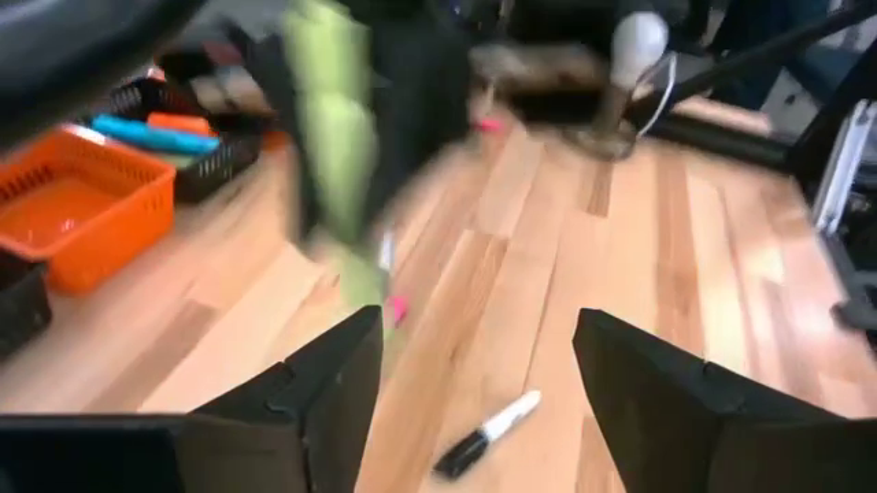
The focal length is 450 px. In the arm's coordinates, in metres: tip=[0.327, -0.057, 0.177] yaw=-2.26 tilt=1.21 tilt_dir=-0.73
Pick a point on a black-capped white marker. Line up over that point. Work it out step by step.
Black-capped white marker: at (463, 453)
Going straight down, the gripper lands: below the image
Error right in the image ≈ 0.021 m
Error up in the image ≈ 0.048 m
Image right, in the arm's axes = (cos(yaw), sin(yaw)) = (cos(-2.26), sin(-2.26)) = (-0.636, -0.772)
Image up, in the arm's axes = (-sin(yaw), cos(yaw)) = (0.772, -0.636)
Move = error right · image right + error up · image up = 0.021 · (-0.636, -0.772) + 0.048 · (0.772, -0.636) = (0.024, -0.047) m
Target = tip + move = (0.327, -0.057) + (0.024, -0.047) = (0.351, -0.104) m
Distance to move = √(0.024² + (-0.047)²) = 0.053 m
Already lined up (within 0.02 m)? 0.053 ≥ 0.02, so no
